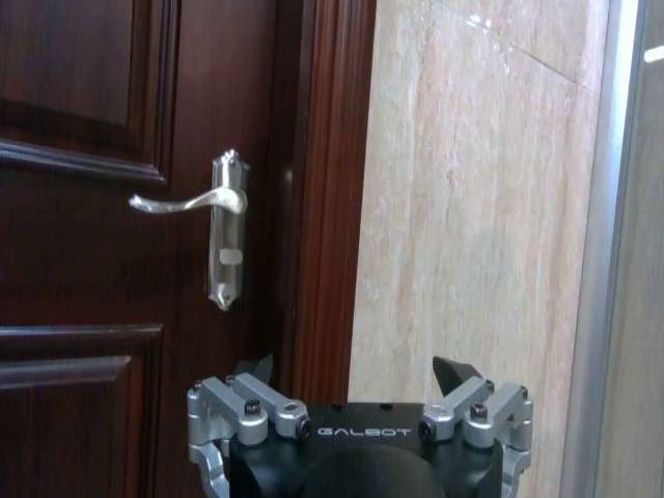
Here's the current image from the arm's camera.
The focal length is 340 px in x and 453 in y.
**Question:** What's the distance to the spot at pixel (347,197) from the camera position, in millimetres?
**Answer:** 352 mm

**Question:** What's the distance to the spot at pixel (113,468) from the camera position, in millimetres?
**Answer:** 374 mm

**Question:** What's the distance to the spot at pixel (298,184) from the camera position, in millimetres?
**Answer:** 355 mm

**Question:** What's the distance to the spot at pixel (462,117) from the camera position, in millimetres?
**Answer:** 445 mm

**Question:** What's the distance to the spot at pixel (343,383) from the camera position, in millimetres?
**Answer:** 364 mm

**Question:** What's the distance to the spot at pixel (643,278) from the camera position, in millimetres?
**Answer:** 555 mm

